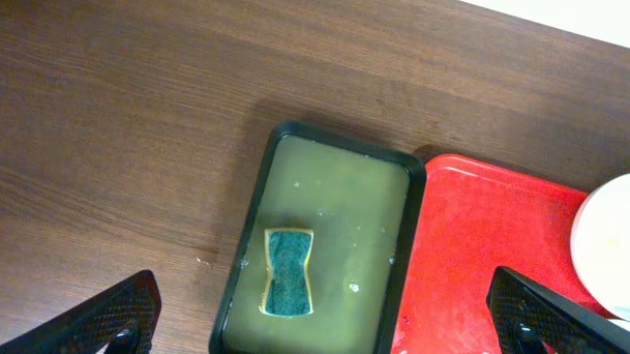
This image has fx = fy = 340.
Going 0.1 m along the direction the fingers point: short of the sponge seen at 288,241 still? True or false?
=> True.
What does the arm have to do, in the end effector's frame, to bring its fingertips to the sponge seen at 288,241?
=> 0.043 m to the left / 0.163 m down / 0.226 m forward.
